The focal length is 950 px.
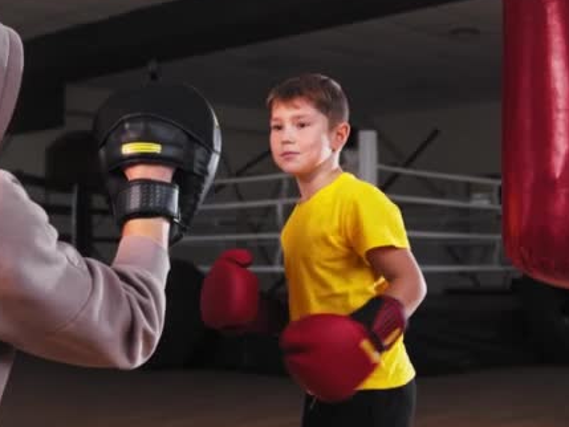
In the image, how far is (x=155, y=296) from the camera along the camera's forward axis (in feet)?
2.76

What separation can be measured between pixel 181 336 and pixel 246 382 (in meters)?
0.54

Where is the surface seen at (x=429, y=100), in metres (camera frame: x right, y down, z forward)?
(1.33, -1.04, 8.75)

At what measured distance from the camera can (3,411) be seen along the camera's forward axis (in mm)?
3466

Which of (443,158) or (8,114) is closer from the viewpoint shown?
(8,114)

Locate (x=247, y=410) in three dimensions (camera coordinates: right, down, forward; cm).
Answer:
(-14, 74, 358)

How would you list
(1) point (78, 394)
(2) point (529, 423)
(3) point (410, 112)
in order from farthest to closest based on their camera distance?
(3) point (410, 112), (1) point (78, 394), (2) point (529, 423)

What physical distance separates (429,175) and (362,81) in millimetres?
3194

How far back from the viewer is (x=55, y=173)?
6.22m

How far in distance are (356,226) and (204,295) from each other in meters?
0.37

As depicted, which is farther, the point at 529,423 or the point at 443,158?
the point at 443,158

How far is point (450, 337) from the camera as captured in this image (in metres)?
4.97

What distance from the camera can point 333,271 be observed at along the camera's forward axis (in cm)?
158

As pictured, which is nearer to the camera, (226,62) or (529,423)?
(529,423)

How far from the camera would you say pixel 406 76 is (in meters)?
7.69

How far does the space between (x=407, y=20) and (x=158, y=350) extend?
2.68 m

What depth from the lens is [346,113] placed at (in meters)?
1.70

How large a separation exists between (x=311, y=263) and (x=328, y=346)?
0.21 m

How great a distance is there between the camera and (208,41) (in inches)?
214

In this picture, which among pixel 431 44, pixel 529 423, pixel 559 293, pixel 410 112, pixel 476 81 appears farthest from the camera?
pixel 410 112

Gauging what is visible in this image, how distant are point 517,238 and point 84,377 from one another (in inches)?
128

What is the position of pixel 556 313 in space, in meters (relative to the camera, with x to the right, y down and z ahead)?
(1.45, 0.53, 5.09)

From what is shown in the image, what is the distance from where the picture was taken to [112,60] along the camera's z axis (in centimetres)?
600
